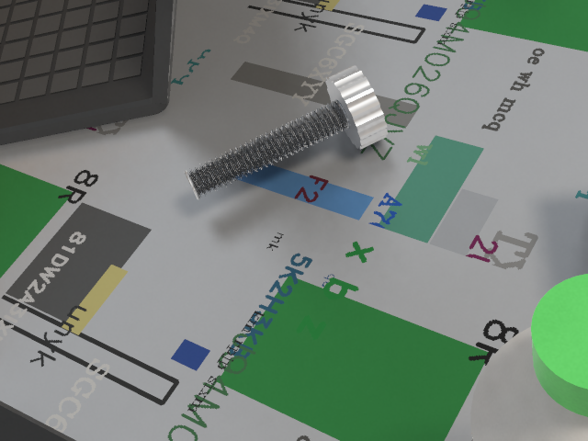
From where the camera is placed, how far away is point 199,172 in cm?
42.8

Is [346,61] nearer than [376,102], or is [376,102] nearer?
[376,102]

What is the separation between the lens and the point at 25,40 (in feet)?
1.800

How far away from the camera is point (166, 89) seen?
0.482 m

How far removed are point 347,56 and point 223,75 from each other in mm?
71

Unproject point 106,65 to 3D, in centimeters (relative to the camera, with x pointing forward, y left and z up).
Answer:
(51.5, 10.7, 8.8)

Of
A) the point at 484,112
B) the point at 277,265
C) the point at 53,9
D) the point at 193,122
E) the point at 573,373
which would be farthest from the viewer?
the point at 53,9

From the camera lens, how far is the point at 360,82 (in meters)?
0.421

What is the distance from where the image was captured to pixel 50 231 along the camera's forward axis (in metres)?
0.462

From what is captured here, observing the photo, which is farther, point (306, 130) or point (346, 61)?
point (346, 61)

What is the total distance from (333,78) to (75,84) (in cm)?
16.4

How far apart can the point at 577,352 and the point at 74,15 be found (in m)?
0.436

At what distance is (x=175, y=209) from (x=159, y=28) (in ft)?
0.298

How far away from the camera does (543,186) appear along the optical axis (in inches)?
16.00

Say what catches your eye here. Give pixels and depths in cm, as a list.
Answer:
- bolt (342,114): 43.1 cm

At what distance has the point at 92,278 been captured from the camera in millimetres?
435

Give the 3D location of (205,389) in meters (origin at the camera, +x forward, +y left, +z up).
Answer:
(0.382, 0.038, -0.071)

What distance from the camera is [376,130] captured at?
0.426 metres
